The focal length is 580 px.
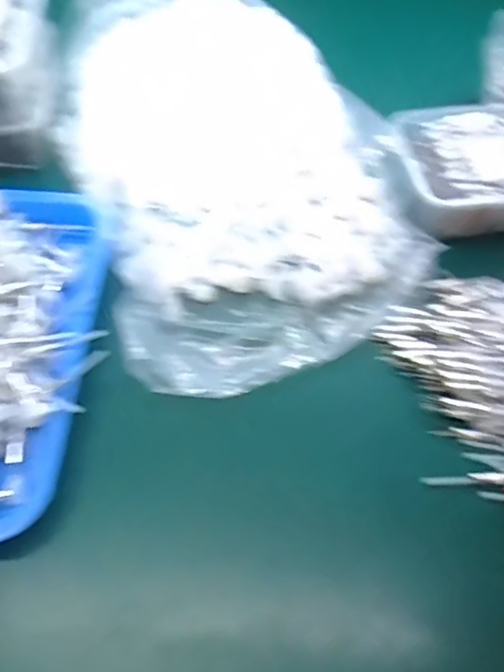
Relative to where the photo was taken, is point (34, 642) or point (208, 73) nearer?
point (34, 642)

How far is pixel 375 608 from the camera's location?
42.9 cm

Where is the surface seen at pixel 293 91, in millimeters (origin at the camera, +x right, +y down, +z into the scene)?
(46, -270, 630)

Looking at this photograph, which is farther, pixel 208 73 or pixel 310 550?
pixel 208 73

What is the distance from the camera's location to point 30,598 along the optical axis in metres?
0.422

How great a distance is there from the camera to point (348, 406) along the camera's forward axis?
17.25 inches

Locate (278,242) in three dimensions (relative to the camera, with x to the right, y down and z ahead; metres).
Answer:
(0.023, -0.080, 0.496)

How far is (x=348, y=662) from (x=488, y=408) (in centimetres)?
20.8

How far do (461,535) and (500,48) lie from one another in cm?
48.3

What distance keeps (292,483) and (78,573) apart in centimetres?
17.0

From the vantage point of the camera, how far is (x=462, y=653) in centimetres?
40.3

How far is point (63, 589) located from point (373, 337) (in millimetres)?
296

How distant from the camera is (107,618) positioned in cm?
43.9

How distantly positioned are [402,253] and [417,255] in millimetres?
14

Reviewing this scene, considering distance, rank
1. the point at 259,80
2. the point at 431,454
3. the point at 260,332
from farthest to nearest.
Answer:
the point at 259,80 → the point at 260,332 → the point at 431,454

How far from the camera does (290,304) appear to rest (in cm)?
47.4

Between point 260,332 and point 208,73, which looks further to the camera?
point 208,73

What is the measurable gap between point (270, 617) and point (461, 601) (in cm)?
13.9

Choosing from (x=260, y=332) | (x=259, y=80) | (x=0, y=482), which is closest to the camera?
(x=0, y=482)

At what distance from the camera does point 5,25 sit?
1.567 ft

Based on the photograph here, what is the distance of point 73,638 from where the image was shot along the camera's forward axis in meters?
0.428

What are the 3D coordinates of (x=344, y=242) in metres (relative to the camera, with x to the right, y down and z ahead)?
(0.080, -0.080, 0.496)

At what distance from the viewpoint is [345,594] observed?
438 mm
